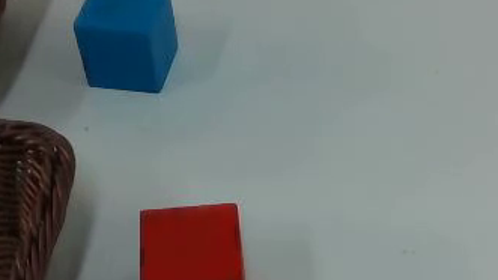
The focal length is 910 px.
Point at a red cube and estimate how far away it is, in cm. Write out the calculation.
Location: (193, 270)
Endpoints: (141, 277), (243, 268)
Span in pixels = √((243 - 141)² + (277 - 268)²) = 102 px
Real span ≈ 4.8 cm
Distance = focal length · real span / span in pixels = 910 · 4.8 / 102 = 42.8 cm
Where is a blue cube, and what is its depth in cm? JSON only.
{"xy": [124, 32], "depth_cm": 55.7}
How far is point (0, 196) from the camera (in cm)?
49.9
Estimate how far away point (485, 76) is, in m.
0.585
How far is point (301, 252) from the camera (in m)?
0.501
